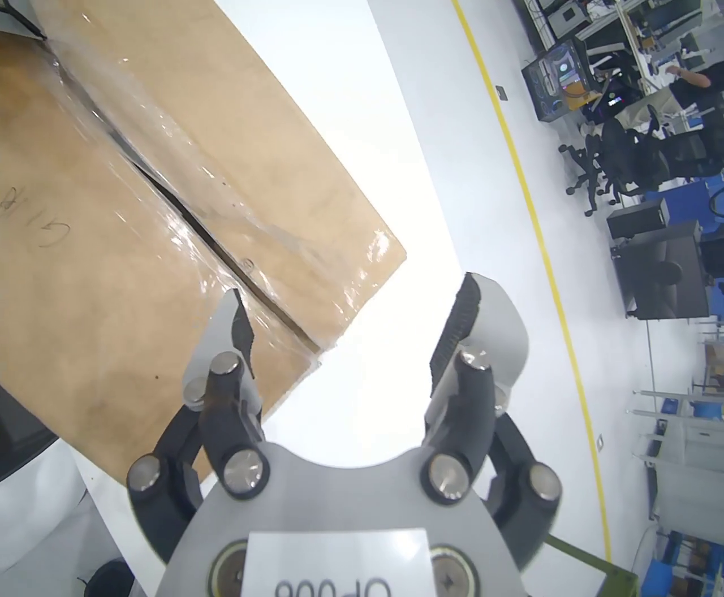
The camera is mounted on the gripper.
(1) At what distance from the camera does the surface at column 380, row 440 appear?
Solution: Around 39.3 centimetres
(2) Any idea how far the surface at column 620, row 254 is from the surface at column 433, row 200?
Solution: Around 344.9 centimetres
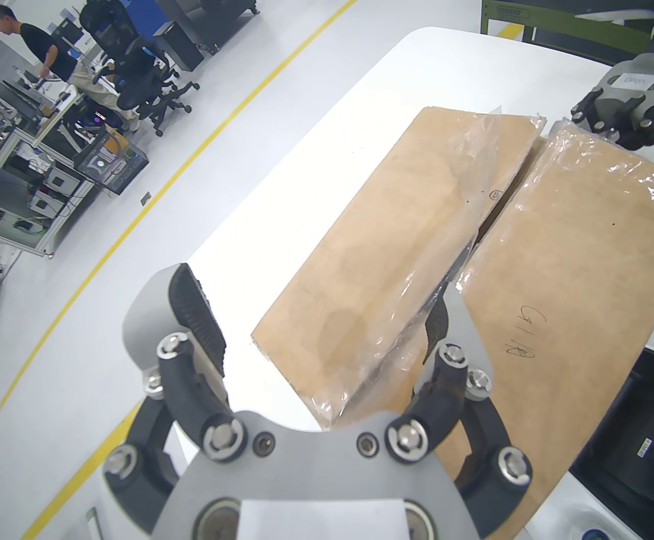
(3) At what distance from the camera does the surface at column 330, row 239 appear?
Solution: Around 24.8 centimetres
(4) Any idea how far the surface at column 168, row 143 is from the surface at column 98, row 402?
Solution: Around 227.4 centimetres
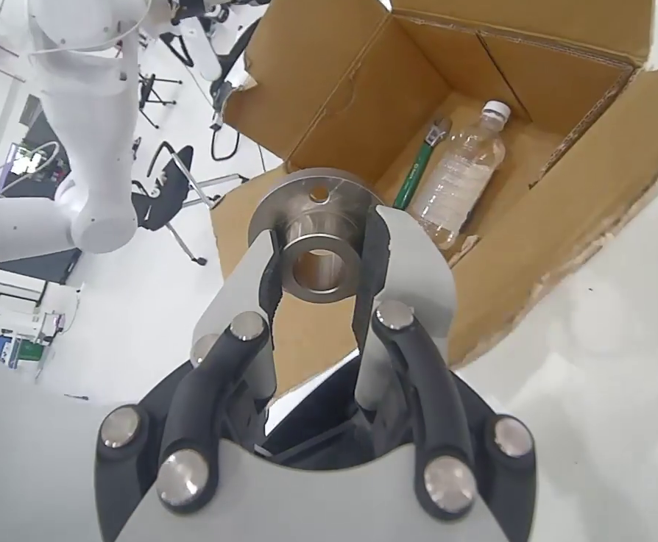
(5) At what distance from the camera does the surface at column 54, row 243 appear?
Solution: Around 51.1 centimetres
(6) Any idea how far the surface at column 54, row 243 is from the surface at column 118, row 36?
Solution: Around 32.7 centimetres
